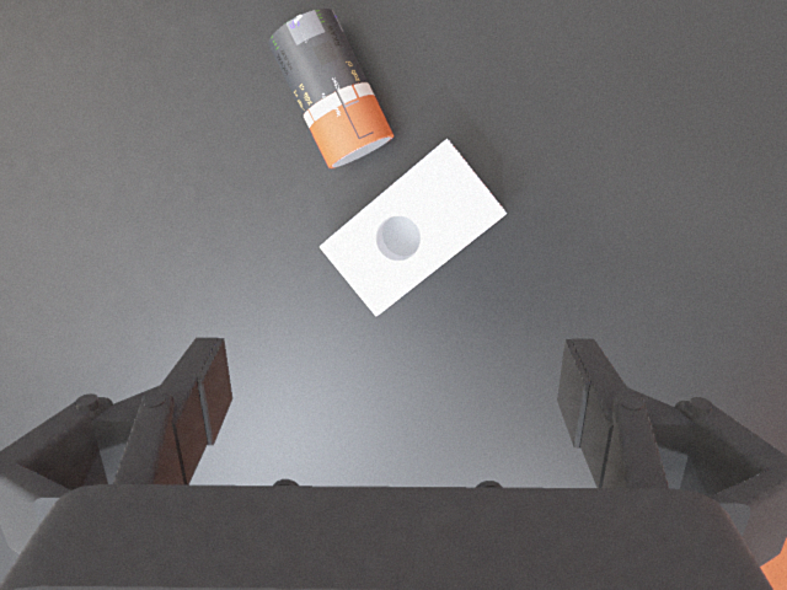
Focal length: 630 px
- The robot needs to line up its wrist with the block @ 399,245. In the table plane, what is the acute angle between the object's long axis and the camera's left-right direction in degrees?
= 39
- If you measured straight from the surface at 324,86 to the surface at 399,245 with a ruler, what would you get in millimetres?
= 82
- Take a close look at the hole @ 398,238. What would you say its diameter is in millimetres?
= 21
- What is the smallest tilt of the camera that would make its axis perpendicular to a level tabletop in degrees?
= 13
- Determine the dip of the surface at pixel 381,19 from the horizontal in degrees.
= 0
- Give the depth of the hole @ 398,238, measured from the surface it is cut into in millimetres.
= 21
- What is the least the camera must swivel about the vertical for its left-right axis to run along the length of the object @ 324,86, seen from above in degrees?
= 64
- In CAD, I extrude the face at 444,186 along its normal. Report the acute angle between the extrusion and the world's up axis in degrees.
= 0
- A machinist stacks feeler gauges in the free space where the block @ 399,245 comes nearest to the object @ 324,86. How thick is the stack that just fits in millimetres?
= 18
